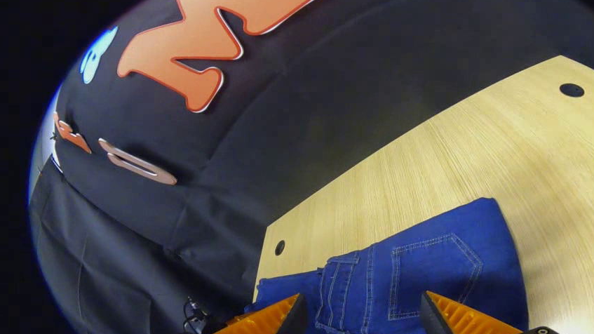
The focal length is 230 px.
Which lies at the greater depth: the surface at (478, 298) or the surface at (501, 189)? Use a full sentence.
For the surface at (478, 298) versus the surface at (501, 189), the deeper object is the surface at (501, 189).

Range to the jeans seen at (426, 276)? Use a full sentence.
From the viewpoint of this photo, the jeans seen at (426, 276) is 188 mm away.

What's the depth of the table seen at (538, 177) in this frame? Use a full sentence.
The distance between the lens and the table seen at (538, 177) is 159 mm.

